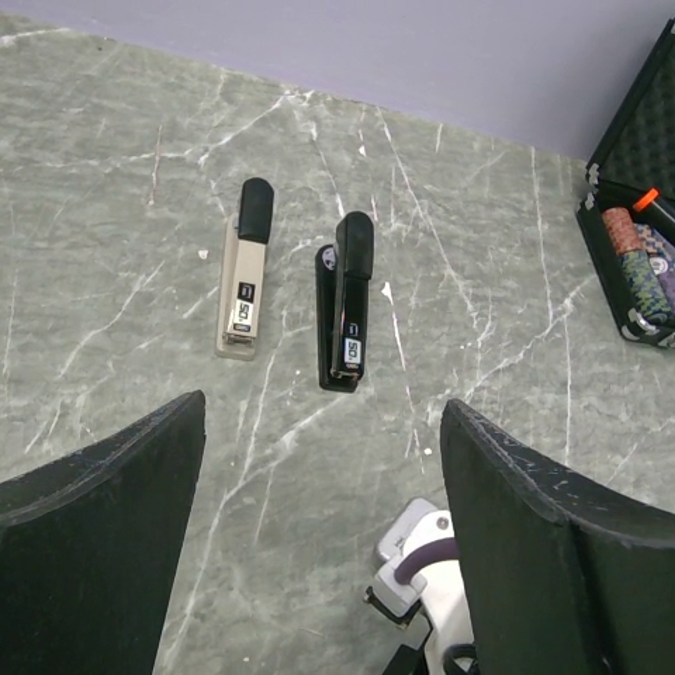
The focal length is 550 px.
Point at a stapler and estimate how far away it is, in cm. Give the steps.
Pixel: (248, 235)
Edge pixels: (232, 358), (254, 178)
Size in the image = sqrt((254 - 232)**2 + (358 - 178)**2) = 181 px
Physical size ~ 15.3 cm
Depth = focal length * physical size / size in the image = 550 * 15.3 / 181 = 46.5 cm
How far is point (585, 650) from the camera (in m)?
0.07
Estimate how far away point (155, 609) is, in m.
0.11
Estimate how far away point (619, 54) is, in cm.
66.9
